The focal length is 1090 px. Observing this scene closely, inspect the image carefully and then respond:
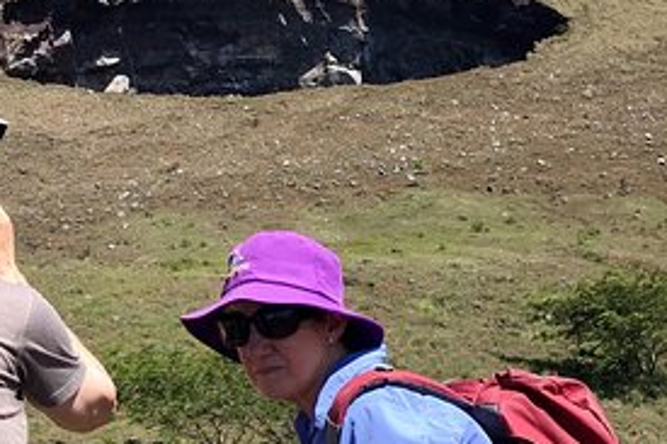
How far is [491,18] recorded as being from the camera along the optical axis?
44554mm

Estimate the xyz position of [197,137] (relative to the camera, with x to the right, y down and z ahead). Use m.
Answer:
(-3.49, -2.15, 27.99)

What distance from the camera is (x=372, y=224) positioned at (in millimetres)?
20984

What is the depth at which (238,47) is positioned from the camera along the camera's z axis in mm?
49585

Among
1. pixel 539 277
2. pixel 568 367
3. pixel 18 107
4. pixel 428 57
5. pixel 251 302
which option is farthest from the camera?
pixel 428 57

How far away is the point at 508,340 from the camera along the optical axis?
582 inches

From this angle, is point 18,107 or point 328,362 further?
point 18,107

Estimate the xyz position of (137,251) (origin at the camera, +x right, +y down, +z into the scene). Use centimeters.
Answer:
(-359, 54, 1971)

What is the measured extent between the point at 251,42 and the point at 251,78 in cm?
201

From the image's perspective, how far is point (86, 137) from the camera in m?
28.7

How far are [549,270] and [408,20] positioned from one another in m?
31.7

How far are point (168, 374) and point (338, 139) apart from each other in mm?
16568

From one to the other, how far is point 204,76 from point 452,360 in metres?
38.5

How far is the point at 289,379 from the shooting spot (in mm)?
2113

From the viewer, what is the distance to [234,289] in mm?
2074

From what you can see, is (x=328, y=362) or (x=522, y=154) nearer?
(x=328, y=362)

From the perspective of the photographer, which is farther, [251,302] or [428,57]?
[428,57]

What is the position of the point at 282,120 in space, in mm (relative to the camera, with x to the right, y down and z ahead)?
(-1367, -2678, 29114)

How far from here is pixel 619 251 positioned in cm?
1916

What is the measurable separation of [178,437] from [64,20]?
125 ft

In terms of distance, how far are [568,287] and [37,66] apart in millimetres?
32440

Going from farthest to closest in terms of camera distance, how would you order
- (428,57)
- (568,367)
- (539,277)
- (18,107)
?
(428,57)
(18,107)
(539,277)
(568,367)

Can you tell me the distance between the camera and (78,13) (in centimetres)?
4707
